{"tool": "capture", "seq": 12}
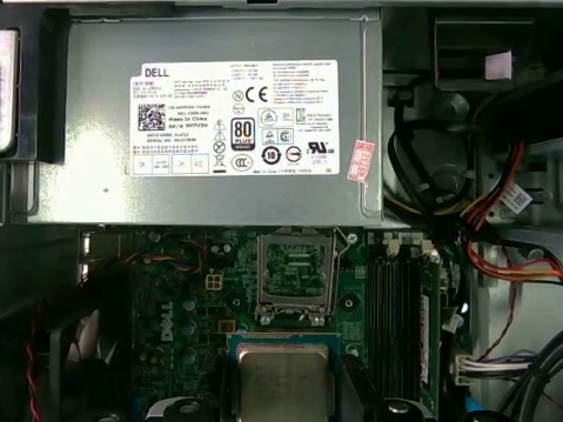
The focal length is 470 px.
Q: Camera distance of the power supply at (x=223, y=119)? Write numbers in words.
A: seventeen centimetres
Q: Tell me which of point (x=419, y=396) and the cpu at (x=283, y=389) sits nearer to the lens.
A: the cpu at (x=283, y=389)
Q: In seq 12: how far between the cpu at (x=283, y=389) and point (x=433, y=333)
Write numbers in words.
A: sixteen centimetres
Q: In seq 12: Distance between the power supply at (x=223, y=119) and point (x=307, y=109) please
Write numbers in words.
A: three centimetres
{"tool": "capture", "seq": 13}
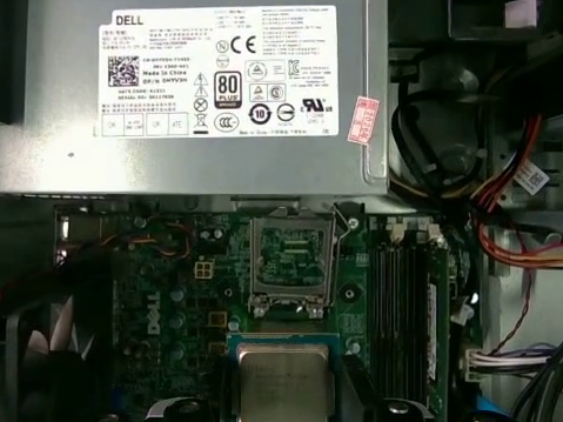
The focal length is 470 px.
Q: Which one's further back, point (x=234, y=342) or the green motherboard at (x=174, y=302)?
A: the green motherboard at (x=174, y=302)
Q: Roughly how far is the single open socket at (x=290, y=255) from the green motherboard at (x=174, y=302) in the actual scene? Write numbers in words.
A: eight centimetres
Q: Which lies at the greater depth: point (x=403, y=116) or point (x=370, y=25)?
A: point (x=403, y=116)
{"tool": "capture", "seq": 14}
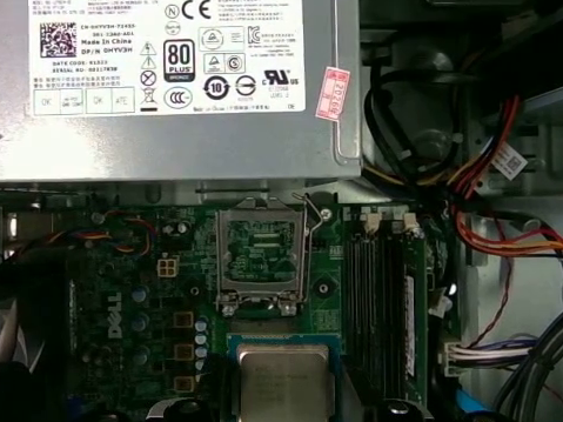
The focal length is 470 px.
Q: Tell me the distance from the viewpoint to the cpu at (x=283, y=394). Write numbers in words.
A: fourteen centimetres
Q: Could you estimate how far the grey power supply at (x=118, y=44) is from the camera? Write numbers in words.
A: thirteen centimetres
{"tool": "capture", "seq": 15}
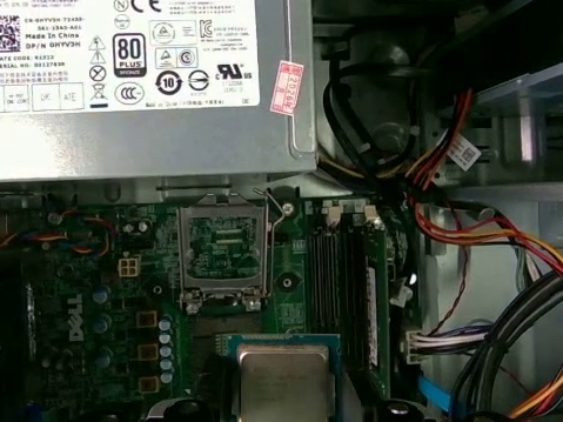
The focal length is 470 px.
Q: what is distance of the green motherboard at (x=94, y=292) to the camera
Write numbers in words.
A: twenty-six centimetres
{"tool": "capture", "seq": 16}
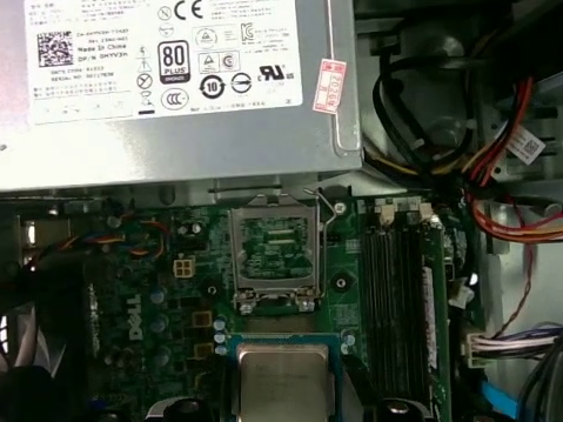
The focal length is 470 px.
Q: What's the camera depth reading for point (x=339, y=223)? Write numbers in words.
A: twenty-seven centimetres
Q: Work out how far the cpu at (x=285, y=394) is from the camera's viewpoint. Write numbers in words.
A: sixteen centimetres
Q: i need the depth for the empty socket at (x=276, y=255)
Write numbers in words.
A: twenty-seven centimetres
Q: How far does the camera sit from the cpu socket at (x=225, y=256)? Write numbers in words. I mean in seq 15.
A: twenty-seven centimetres
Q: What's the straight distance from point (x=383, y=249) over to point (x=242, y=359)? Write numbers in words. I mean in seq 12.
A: eighteen centimetres
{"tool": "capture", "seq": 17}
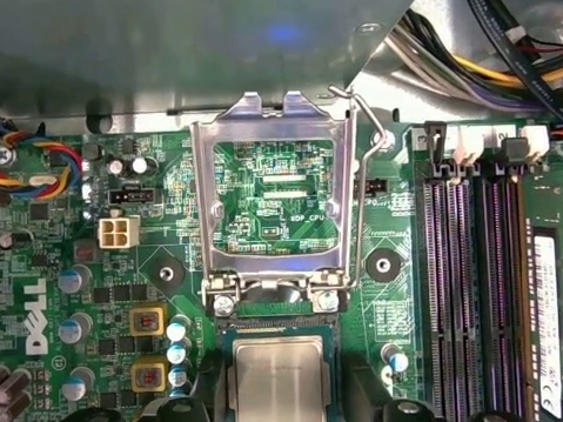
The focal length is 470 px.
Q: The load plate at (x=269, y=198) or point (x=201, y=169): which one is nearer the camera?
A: point (x=201, y=169)
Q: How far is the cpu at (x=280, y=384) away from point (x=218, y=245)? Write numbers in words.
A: five centimetres
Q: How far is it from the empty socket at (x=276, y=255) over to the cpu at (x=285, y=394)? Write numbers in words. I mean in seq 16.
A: twelve centimetres
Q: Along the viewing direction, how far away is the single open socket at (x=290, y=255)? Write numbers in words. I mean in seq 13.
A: twenty-nine centimetres
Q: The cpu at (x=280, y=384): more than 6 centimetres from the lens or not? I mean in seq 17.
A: yes
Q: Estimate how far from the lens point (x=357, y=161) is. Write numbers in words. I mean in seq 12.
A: seventeen centimetres
